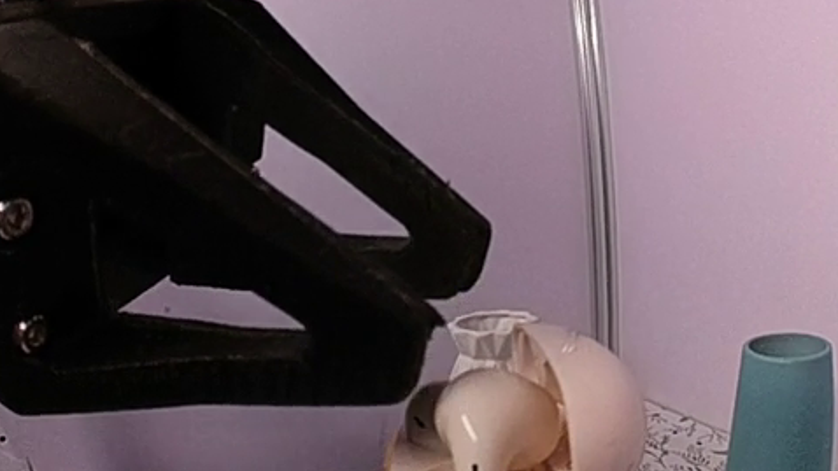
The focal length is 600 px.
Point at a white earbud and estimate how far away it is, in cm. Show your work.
Pixel: (498, 424)
Edge pixels: (452, 381), (521, 470)
Size in pixels = √((521 − 452)² + (470 − 381)²) = 113 px
Real size ≈ 1.5 cm
Distance from the camera = focal length × real size / size in pixels = 600 × 1.5 / 113 = 8.0 cm
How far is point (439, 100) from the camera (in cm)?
76.7
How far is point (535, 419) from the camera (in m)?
0.075
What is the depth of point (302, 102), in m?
0.105
